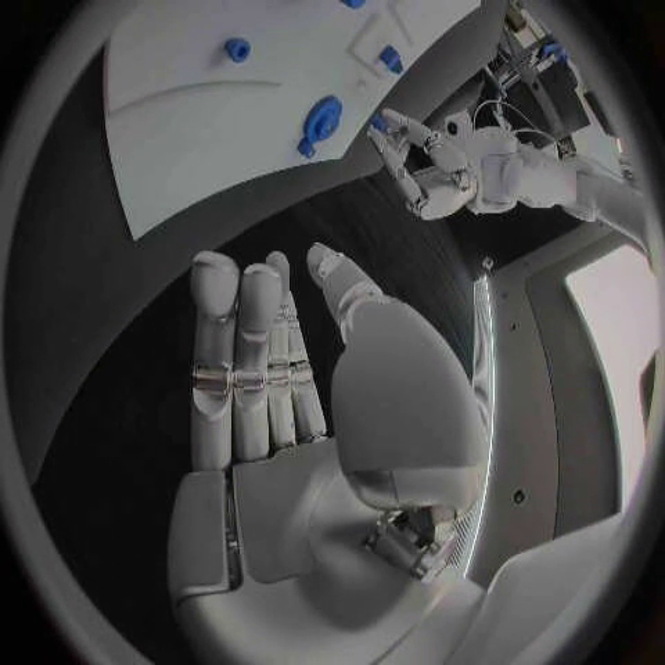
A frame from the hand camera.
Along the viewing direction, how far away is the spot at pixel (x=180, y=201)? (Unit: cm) 14.1 cm
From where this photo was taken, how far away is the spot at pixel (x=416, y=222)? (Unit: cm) 144.1 cm
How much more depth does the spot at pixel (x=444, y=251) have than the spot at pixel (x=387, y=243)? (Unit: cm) 48.7 cm
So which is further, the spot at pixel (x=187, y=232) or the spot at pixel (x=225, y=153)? The spot at pixel (x=187, y=232)
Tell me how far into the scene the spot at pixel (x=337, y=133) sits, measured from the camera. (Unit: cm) 26.0 cm
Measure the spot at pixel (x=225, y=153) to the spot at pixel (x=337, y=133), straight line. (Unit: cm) 21.5 cm
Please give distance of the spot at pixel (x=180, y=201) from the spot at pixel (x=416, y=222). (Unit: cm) 172.8 cm
